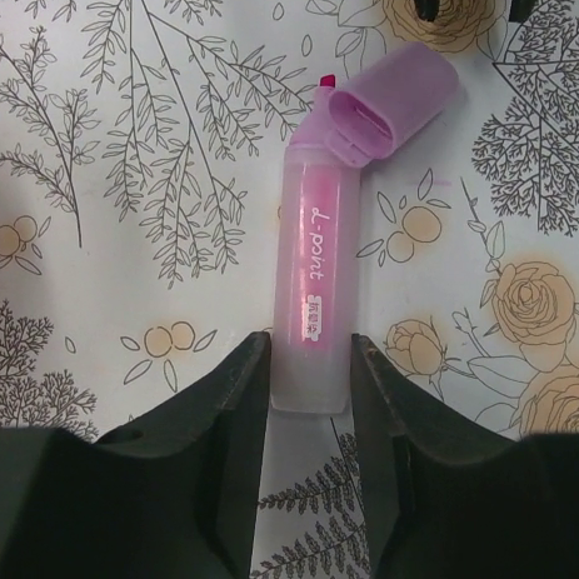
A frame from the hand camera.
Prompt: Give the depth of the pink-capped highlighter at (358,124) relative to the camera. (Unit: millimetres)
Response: About 140 millimetres

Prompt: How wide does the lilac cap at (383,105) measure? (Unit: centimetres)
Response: About 2.2 centimetres

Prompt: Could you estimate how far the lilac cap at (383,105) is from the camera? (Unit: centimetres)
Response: About 13.4 centimetres

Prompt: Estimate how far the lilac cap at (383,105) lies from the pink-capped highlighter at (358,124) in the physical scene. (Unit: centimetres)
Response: About 0.9 centimetres

